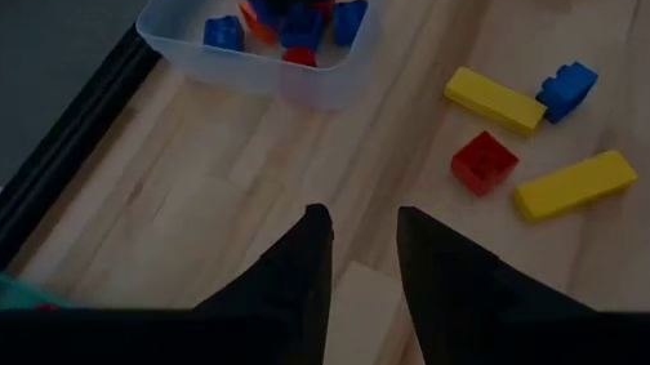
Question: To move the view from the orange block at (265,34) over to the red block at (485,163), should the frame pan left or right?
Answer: right

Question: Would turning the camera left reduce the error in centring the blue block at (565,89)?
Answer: no

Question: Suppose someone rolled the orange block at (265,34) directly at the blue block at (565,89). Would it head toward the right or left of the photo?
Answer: right

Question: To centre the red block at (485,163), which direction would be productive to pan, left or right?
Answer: right

